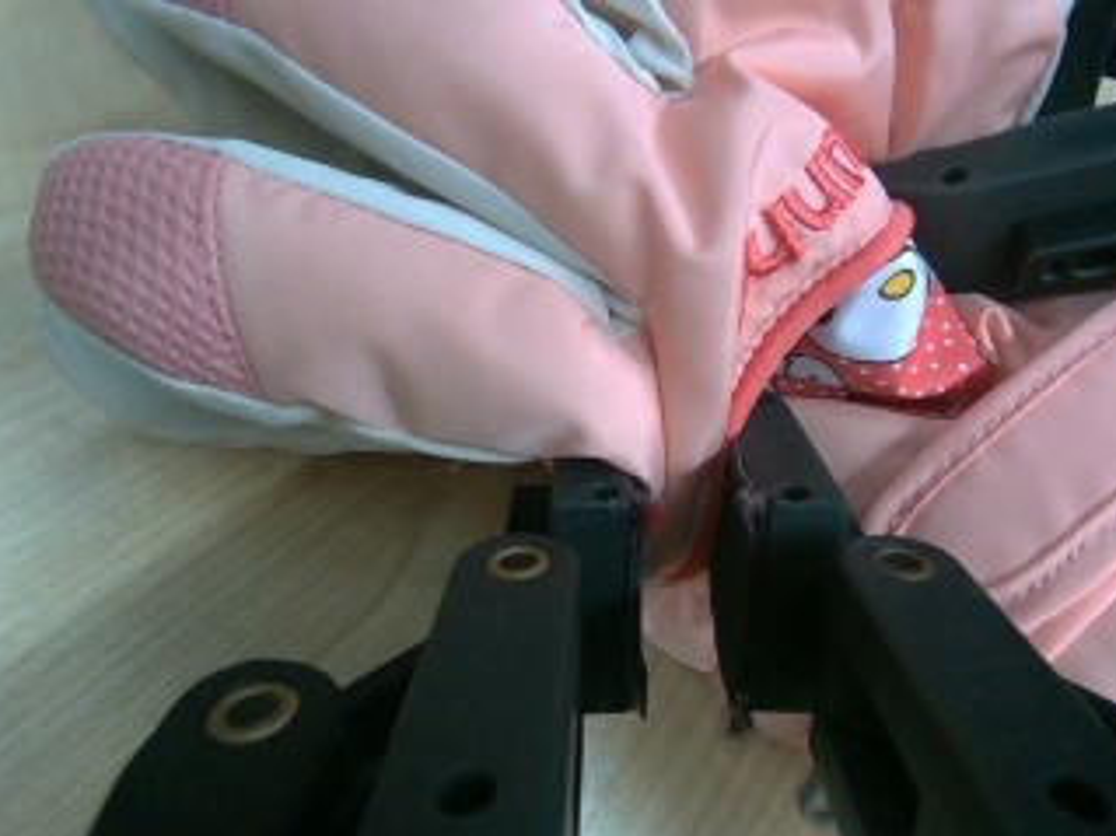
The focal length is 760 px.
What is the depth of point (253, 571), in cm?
11.1
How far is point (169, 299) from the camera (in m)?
0.071
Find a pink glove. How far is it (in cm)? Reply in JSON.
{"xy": [561, 316], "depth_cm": 8.0}
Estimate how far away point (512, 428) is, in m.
0.080
